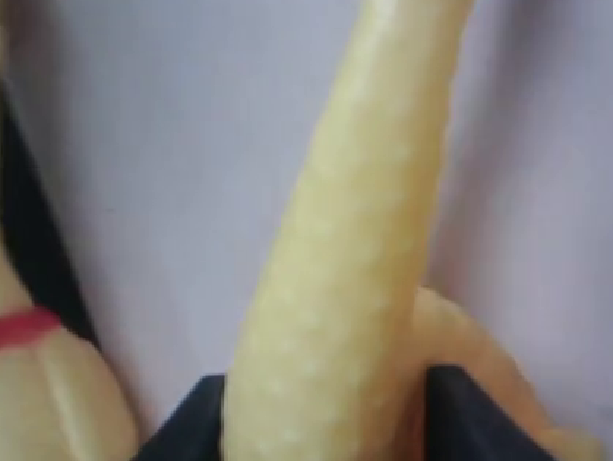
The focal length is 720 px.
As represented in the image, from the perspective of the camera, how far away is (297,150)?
19.8 cm

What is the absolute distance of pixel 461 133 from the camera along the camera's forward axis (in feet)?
0.559

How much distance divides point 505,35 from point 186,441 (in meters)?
0.115

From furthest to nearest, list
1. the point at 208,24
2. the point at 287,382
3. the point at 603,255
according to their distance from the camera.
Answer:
the point at 208,24
the point at 603,255
the point at 287,382

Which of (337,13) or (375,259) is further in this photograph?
(337,13)

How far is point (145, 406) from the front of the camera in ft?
0.786

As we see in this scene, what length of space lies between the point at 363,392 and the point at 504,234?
8.7 cm

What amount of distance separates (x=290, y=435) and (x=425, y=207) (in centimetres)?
3.5

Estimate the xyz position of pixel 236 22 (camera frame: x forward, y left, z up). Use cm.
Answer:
(20.7, 2.0, 5.9)

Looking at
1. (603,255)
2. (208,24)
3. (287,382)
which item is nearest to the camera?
(287,382)

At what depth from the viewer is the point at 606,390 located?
0.155 meters

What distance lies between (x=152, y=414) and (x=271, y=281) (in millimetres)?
158

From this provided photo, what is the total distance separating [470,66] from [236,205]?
80 mm

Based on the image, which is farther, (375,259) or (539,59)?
(539,59)

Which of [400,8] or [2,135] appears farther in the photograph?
[2,135]

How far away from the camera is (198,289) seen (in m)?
0.223

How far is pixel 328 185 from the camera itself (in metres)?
0.095

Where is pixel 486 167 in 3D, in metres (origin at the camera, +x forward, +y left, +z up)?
(0.167, -0.042, 0.015)

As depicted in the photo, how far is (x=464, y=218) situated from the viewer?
0.171 meters

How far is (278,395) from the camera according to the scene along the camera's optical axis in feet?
0.298

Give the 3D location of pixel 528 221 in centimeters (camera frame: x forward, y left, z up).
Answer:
(16.2, -5.0, 0.2)

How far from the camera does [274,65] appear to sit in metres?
0.200

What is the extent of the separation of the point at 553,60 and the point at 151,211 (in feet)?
0.434
